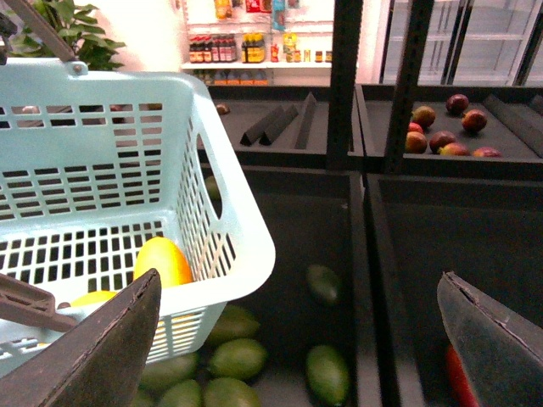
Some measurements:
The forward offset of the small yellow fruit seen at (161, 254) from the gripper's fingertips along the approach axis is 20.2 cm.
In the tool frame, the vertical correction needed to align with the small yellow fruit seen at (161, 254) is 14.8 cm down.
